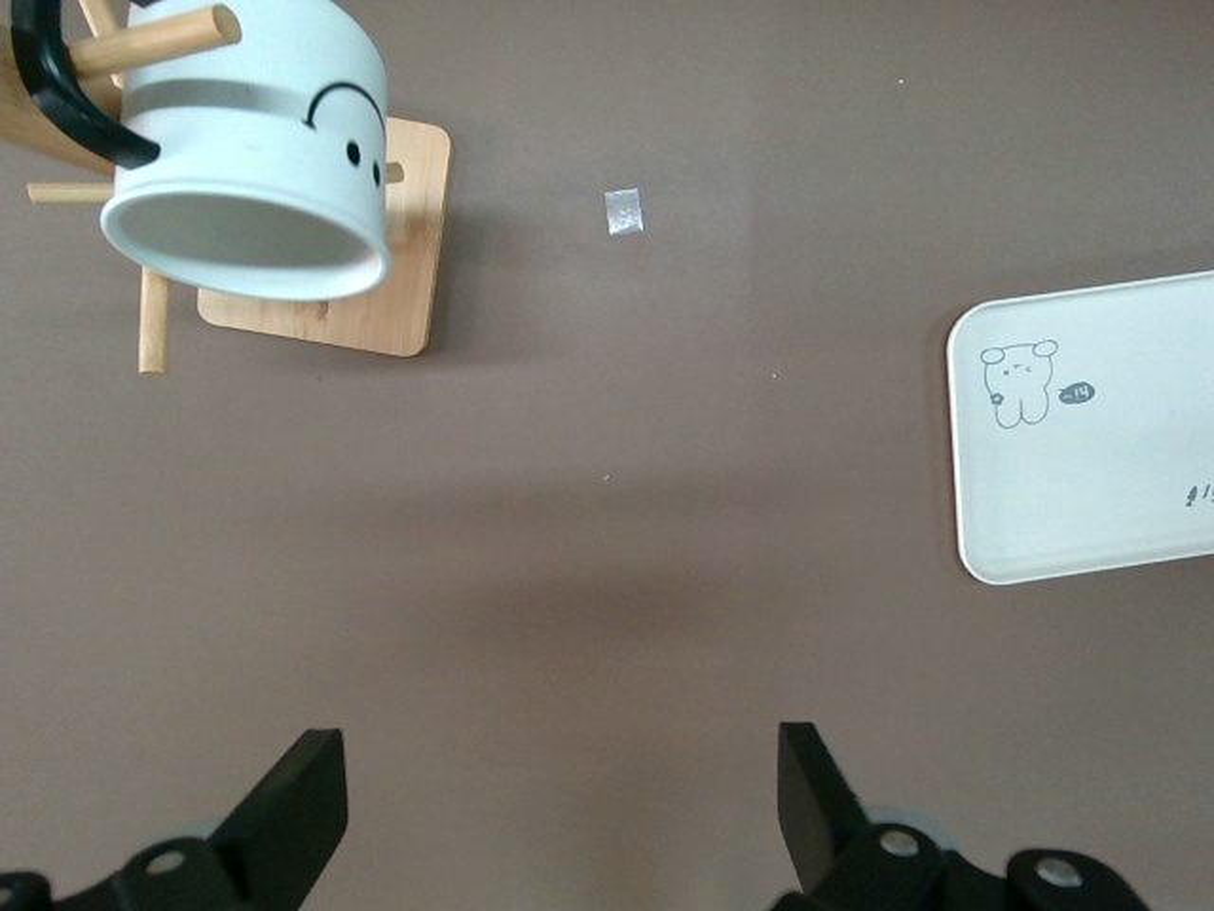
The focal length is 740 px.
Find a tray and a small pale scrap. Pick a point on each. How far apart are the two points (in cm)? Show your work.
Tray: at (1082, 390), depth ≈ 55.7 cm
Small pale scrap: at (626, 219), depth ≈ 52.4 cm
Offset across the image ≈ 36.8 cm
Depth offset = 55.7 − 52.4 = 3.3 cm
Distance = √(offset across the image² + depth offset²) = √(36.8² + 3.3²) = 36.9 cm
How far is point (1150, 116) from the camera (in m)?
0.53
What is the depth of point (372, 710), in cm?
57.7
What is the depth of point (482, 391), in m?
0.54
